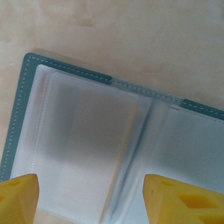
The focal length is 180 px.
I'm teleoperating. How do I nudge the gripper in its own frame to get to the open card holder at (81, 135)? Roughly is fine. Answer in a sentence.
Expressed in the hand's own frame, the displacement to the open card holder at (81, 135) is 6 millimetres to the left, 4 millimetres up and 38 millimetres forward.
